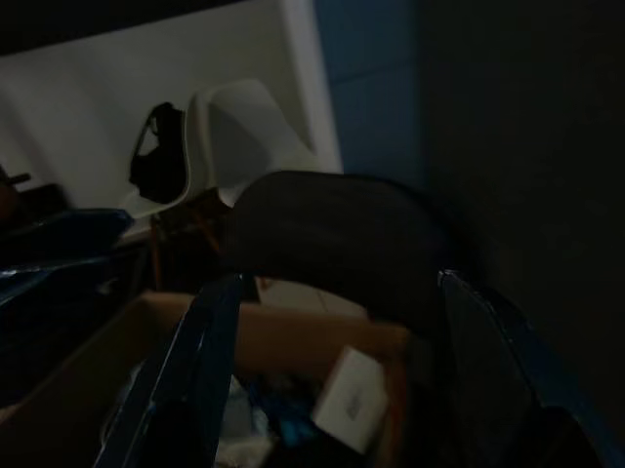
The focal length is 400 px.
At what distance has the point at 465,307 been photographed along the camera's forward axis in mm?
95

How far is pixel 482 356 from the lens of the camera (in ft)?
0.274

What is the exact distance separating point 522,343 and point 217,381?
0.062m

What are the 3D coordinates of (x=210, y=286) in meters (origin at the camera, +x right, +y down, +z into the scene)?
(-0.025, 0.014, 0.097)

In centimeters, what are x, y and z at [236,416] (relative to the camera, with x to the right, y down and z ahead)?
(-10.4, 25.7, 53.8)

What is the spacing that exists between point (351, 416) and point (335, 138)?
369mm

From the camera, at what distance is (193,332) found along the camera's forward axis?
0.079 m

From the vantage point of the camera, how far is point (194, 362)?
0.073 meters

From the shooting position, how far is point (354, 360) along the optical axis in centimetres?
52.3

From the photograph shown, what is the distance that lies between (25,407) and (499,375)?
0.611 meters

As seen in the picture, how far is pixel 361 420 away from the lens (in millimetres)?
496

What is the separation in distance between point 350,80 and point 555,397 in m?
0.505

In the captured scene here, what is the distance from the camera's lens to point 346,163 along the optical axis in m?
0.571

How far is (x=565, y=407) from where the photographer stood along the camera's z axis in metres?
0.064

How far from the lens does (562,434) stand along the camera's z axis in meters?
0.064

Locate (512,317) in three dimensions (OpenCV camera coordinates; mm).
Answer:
(41, 18, 82)

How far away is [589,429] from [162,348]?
0.243ft

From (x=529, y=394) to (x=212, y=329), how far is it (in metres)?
0.060
